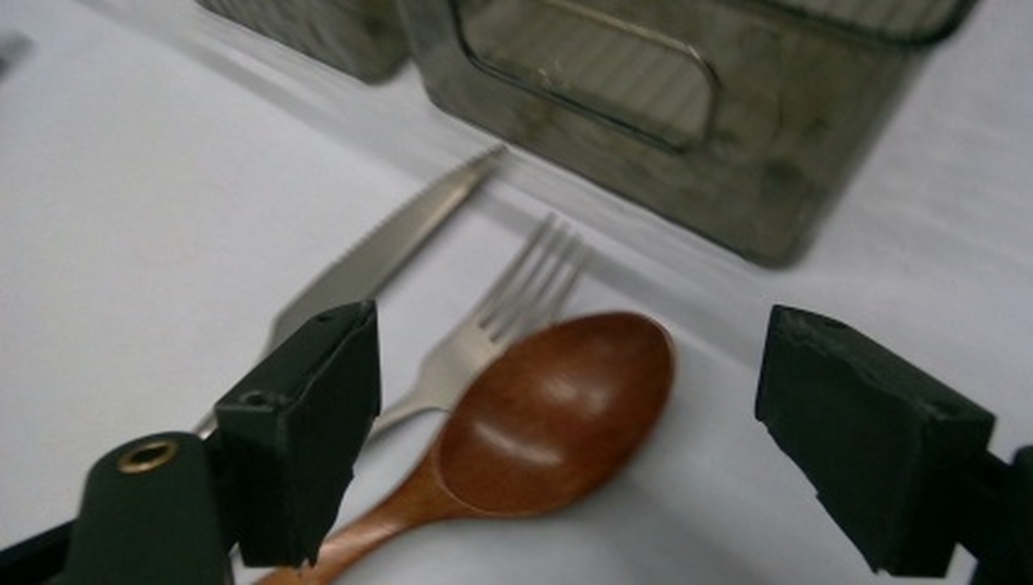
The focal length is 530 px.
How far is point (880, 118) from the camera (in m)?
0.106
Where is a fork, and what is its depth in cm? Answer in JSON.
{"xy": [512, 313], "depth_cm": 16.0}
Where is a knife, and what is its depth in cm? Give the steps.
Pixel: (378, 249)
Edges: (267, 352), (506, 148)
Span in the image = √((506 − 267)² + (352 − 148)²) = 314 px
Real span ≈ 10.5 cm
Distance = focal length × real span / span in the image = 530 × 10.5 / 314 = 17.7 cm
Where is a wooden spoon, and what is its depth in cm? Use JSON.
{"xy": [549, 408], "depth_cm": 14.0}
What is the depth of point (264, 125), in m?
0.223
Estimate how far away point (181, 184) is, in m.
0.213
